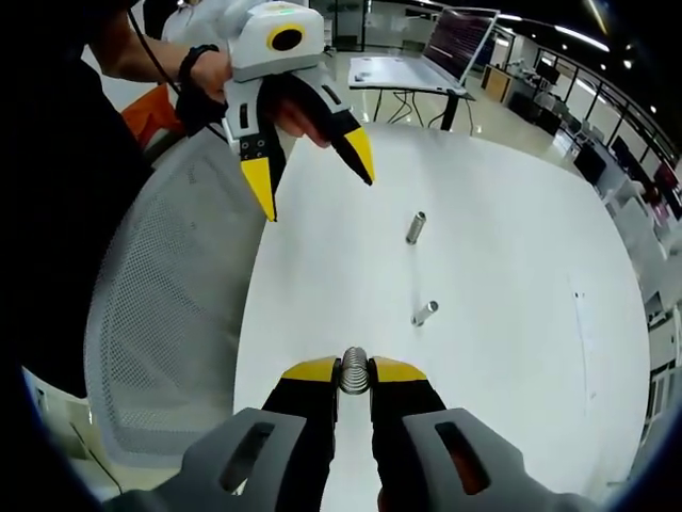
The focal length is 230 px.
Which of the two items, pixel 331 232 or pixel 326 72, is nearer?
pixel 326 72

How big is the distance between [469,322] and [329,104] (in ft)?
0.955

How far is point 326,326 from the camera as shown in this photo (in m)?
0.257

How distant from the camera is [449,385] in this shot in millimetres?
219

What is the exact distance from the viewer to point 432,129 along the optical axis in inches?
19.96

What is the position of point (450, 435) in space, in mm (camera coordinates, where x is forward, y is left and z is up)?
(46, -29, -51)

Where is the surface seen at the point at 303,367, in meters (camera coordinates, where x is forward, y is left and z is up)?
(0.096, 0.022, -0.050)

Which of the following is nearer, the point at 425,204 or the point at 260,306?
the point at 260,306

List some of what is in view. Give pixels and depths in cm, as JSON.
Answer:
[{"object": "spring", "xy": [356, 369], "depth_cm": 11.3}]

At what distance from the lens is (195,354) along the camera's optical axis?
24.5 centimetres

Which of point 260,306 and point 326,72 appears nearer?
point 326,72

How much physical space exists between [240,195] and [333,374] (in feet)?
1.025

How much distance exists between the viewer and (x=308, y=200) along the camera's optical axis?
0.359 metres

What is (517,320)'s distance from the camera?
10.05 inches

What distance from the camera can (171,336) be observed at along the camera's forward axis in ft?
0.713

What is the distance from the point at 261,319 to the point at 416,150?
44.6 centimetres

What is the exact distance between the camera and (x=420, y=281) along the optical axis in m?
0.288

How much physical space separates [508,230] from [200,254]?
20.00 inches
